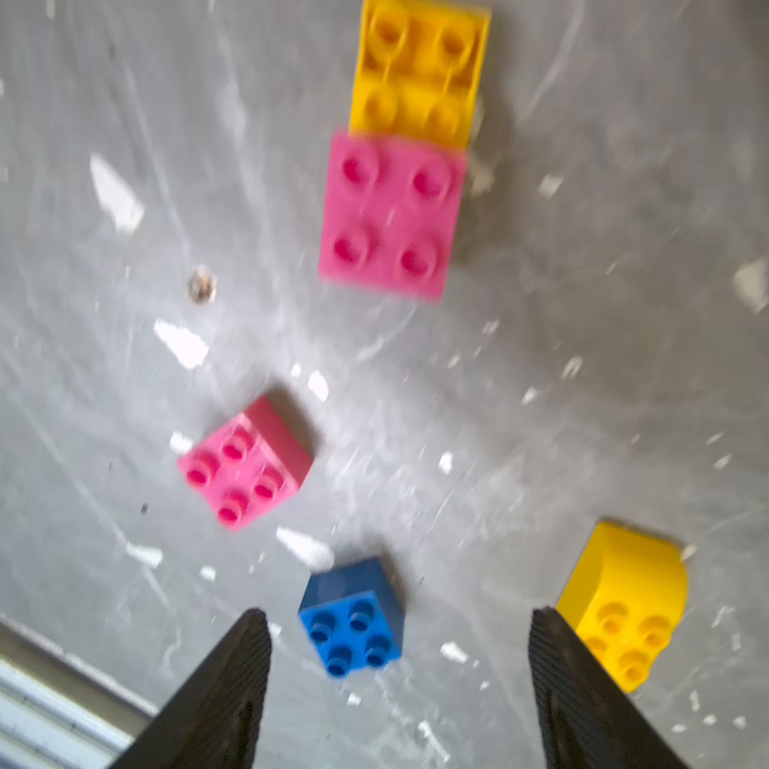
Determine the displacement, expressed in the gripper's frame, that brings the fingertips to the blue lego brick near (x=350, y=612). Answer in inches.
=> Using the gripper's own axes, the move from the fingertips to the blue lego brick near (x=350, y=612) is 0.7 in to the left, 2.2 in down and 1.9 in forward.
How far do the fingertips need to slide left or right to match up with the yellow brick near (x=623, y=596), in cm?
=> 8.1 cm to the right to line up with the yellow brick near (x=623, y=596).
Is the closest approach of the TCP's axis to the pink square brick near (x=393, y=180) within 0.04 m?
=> No.
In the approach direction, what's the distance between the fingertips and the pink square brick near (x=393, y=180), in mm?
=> The pink square brick near (x=393, y=180) is 48 mm ahead.
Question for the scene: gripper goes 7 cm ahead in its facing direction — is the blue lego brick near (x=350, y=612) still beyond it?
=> No.
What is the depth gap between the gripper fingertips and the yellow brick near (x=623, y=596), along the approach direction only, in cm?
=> Roughly 4.5 cm ahead of the tips.
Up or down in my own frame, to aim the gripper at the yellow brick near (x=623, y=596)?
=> For pointing at the yellow brick near (x=623, y=596), the required vertical shift in the gripper's frame is down.
